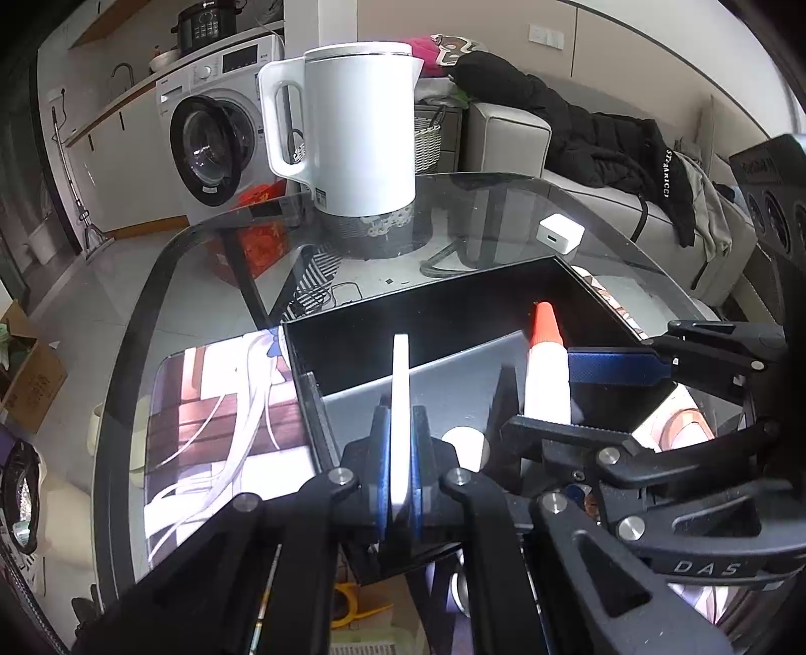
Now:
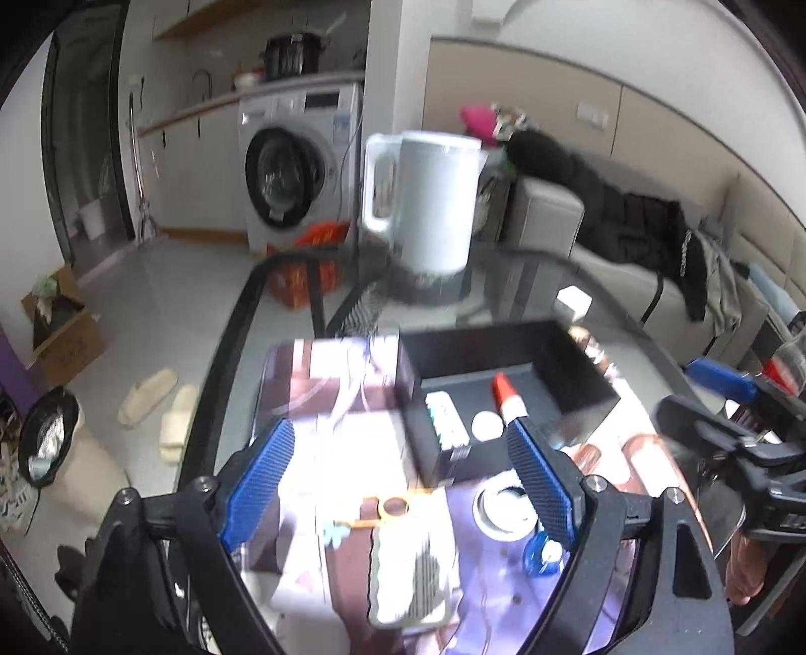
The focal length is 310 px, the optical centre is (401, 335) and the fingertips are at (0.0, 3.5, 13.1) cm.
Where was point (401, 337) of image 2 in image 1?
[287, 330]
